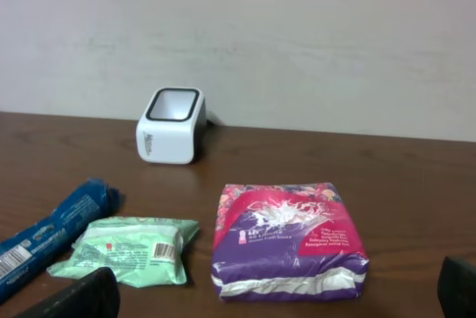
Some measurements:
Should a gripper that must stay clear of the mint packet at (131, 244) avoid moving left from the blue packet at (1, 269), as seen by the camera?
no
If air were blown at the mint packet at (131, 244) from the outside inward toward the photo's middle, which way would the mint packet at (131, 244) be pushed, right or left?
right
To slide the blue packet at (1, 269) away from the centre of the photo, which side of it should you push on, right or left?
right
